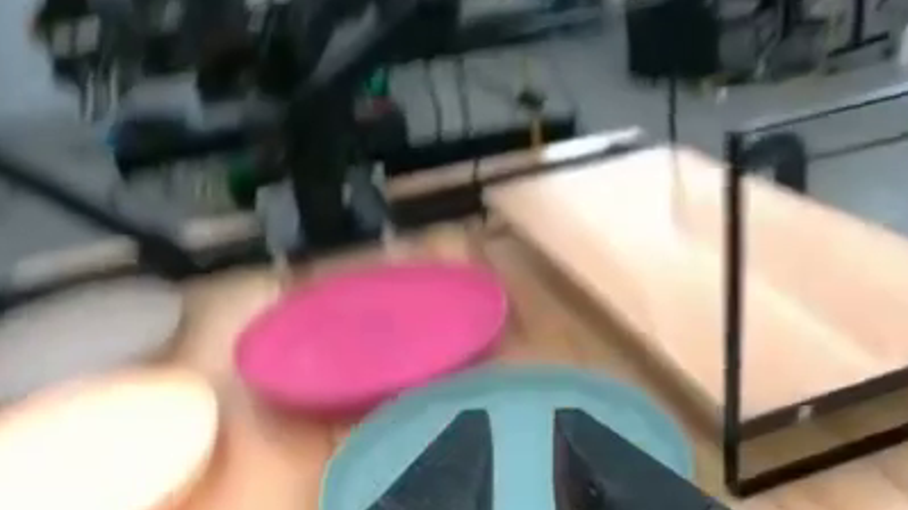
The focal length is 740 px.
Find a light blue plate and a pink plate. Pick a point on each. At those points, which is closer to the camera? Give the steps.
Light blue plate: pixel (522, 392), depth ≈ 46.4 cm
Pink plate: pixel (385, 326), depth ≈ 56.7 cm
Comparison: 46.4 < 56.7
Closer to the camera: light blue plate
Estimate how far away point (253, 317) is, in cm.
62.5
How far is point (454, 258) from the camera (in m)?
0.666
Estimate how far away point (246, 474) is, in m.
0.434
